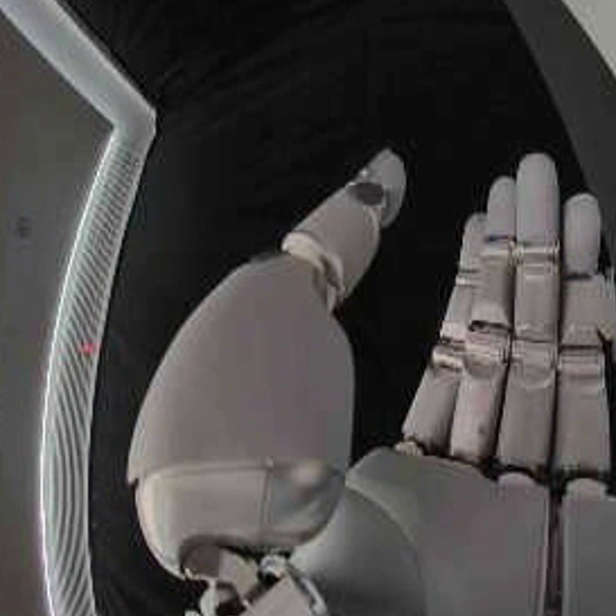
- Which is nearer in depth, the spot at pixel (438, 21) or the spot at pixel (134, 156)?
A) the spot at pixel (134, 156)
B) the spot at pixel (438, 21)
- B
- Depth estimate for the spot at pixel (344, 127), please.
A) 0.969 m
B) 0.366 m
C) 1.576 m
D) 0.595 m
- A
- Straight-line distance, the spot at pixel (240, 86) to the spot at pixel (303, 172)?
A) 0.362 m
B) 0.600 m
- B
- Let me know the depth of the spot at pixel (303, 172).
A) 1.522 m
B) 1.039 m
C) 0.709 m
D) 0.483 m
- B
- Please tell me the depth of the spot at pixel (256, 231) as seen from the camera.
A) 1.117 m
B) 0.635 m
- A
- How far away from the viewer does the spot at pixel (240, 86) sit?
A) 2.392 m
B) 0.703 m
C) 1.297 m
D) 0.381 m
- C
